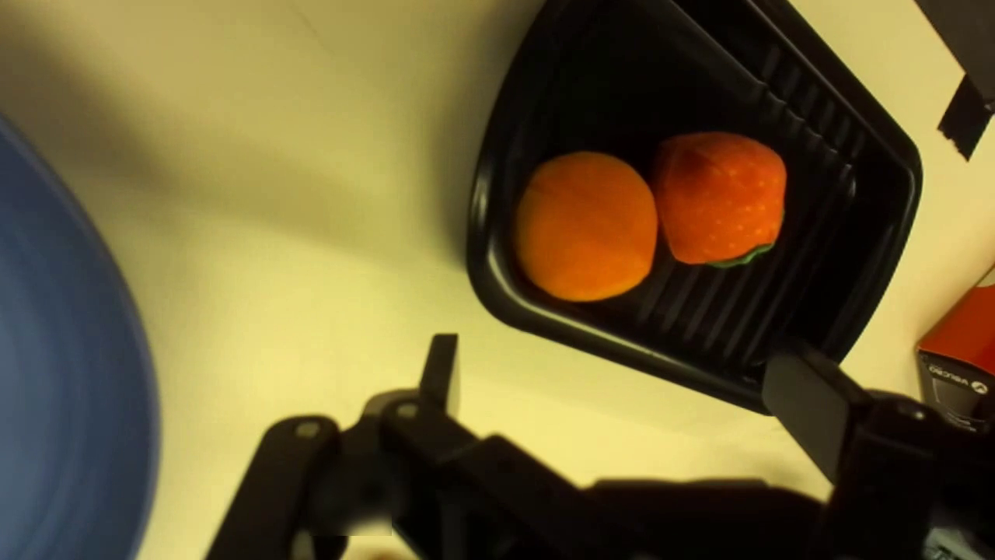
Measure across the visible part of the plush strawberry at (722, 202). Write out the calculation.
Real size ≈ 5.1 cm
Edge pixels: (711, 131), (731, 261)
Size in the image = √((731 - 711)² + (261 - 131)²) = 132 px
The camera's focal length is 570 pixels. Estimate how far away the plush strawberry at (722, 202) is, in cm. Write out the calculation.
Distance = focal length · real size / size in the image = 570 · 5.1 / 132 = 22.0 cm
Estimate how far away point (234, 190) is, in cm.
17.7
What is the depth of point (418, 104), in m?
0.194
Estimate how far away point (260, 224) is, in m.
0.183
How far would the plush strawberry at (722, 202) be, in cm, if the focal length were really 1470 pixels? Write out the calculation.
Distance = focal length · real size / size in the image = 1470 · 5.1 / 132 = 56.8 cm
